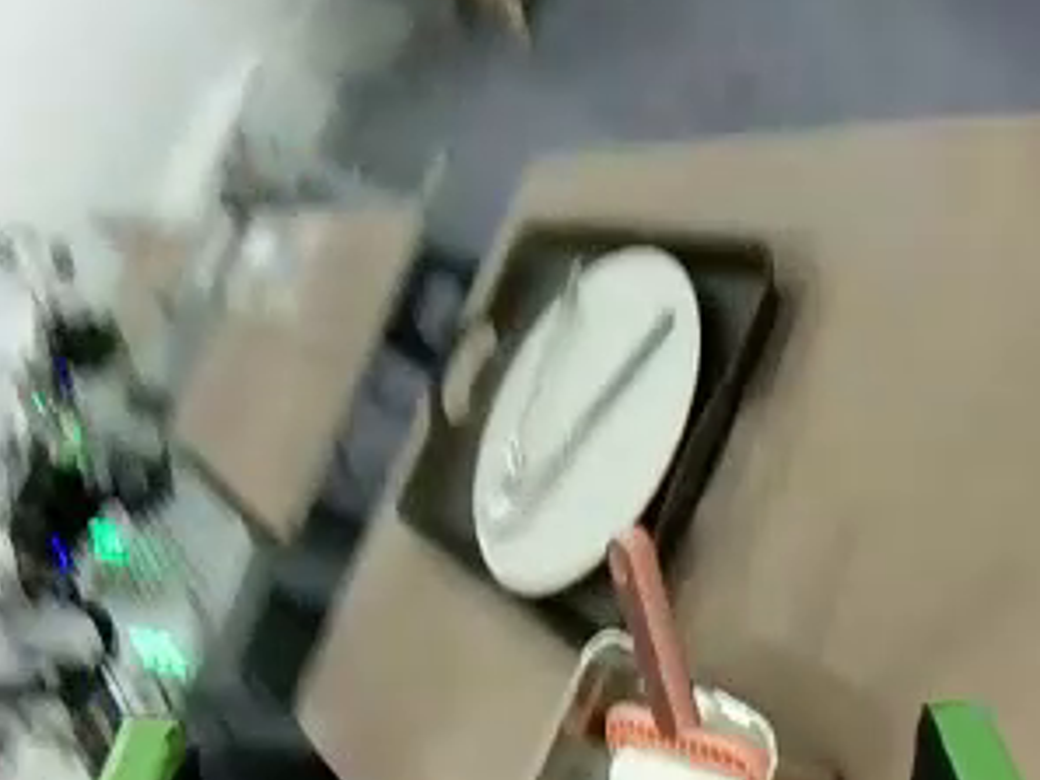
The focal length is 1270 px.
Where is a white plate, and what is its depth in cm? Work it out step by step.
Pixel: (551, 543)
Opposite edges: (505, 583), (668, 258)
Span in pixels = √((668 - 505)² + (583 - 258)²) = 364 px
Actual span ≈ 25.5 cm
Distance from the camera = focal length · actual span / span in pixels = 1270 · 25.5 / 364 = 89.0 cm
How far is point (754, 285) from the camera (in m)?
0.802
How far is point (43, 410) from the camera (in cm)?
203.7
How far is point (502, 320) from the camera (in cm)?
109.2
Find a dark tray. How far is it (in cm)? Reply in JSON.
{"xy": [737, 288], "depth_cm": 82.5}
